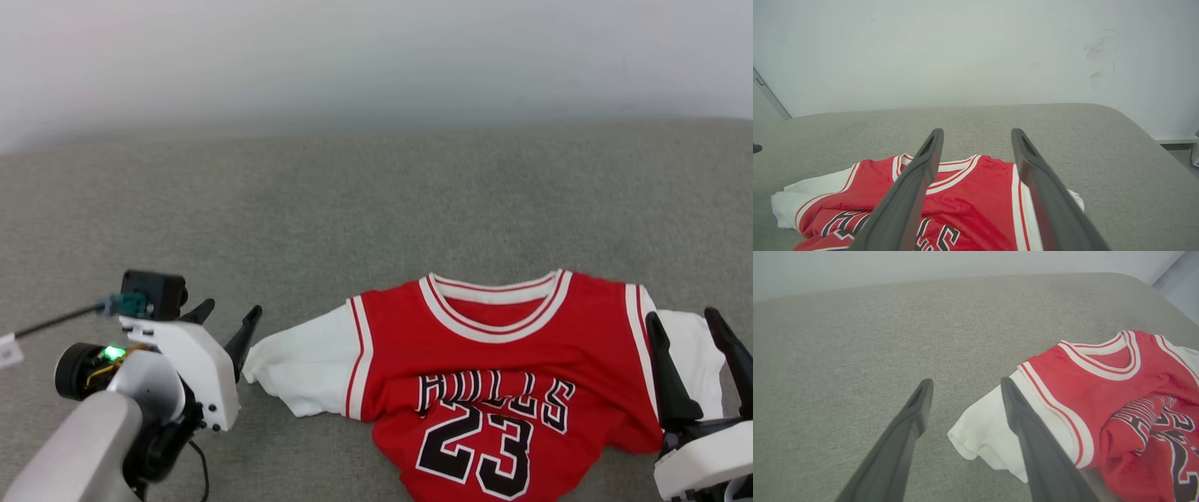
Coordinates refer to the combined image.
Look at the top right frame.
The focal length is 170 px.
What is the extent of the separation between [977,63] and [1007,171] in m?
0.45

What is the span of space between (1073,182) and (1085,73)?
48.8cm

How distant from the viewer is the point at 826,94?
0.73 m

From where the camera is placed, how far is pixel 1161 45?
1.700 feet

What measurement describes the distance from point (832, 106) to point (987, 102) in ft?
2.32

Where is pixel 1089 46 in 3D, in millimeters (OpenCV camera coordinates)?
(372, -250, 543)

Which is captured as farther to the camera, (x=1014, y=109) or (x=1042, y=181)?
(x=1014, y=109)

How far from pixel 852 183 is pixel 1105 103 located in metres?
0.82

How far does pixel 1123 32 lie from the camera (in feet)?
1.68

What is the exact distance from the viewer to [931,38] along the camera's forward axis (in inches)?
22.55

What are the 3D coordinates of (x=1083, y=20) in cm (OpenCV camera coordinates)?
(33.1, -31.5, 50.8)

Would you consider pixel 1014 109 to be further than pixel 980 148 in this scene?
Yes

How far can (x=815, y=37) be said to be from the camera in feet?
1.96

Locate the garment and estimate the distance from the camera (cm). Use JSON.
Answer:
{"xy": [968, 195], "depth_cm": 23.5}

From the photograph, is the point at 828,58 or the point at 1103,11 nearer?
the point at 1103,11

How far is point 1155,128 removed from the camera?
684mm

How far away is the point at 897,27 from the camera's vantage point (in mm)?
563

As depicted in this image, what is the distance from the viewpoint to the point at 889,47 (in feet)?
1.96
